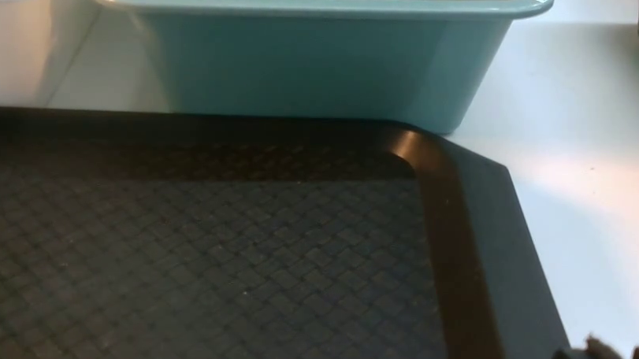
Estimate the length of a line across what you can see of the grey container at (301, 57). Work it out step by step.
True size ≈ 18.9 cm
Opposite edges: (135, 24), (510, 24)
Apparent size = 510 - 135 = 375 px
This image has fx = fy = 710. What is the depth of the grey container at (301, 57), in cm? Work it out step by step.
Distance = focal length × true size / apparent size = 710 × 18.9 / 375 = 35.8 cm
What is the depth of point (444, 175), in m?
0.375
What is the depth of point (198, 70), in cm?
38.3
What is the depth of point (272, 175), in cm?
37.4
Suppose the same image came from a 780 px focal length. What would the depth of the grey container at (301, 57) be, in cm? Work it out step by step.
Distance = focal length × true size / apparent size = 780 × 18.9 / 375 = 39.3 cm
